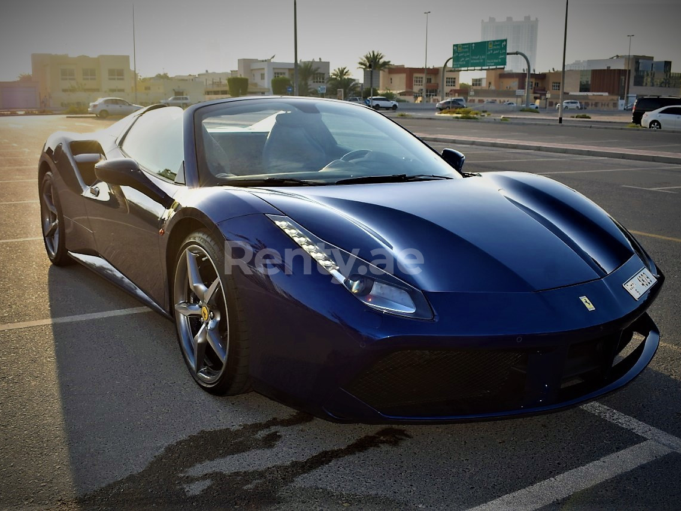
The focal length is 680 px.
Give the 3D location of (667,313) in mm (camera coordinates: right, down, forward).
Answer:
(2001, 356, 4214)

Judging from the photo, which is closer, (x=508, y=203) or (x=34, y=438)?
(x=34, y=438)

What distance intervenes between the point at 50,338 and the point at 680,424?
10.3 ft

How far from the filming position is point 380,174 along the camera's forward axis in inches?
141

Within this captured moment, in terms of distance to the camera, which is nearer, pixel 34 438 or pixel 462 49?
pixel 34 438

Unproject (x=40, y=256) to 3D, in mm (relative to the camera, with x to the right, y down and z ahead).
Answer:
(-2509, 10, 5636)

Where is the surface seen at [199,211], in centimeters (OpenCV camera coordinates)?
(-62, -19, 297)

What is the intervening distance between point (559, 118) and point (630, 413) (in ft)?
120

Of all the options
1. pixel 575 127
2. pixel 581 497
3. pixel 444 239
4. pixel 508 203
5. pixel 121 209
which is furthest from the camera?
pixel 575 127

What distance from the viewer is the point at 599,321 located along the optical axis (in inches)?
93.9

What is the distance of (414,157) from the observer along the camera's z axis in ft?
12.8

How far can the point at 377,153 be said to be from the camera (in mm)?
3845

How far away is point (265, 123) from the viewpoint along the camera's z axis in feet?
12.8

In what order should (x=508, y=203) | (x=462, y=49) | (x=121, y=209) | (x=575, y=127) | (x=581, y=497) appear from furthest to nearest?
1. (x=462, y=49)
2. (x=575, y=127)
3. (x=121, y=209)
4. (x=508, y=203)
5. (x=581, y=497)

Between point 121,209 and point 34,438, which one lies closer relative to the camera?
point 34,438

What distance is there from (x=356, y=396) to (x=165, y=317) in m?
1.50

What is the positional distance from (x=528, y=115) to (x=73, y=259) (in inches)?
2054

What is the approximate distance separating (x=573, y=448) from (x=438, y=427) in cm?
51

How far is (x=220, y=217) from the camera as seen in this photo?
285cm

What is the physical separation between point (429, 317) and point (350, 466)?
2.04ft

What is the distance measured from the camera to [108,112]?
4377cm

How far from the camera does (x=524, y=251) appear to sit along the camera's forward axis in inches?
107

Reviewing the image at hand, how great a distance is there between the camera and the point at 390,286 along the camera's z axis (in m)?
2.37
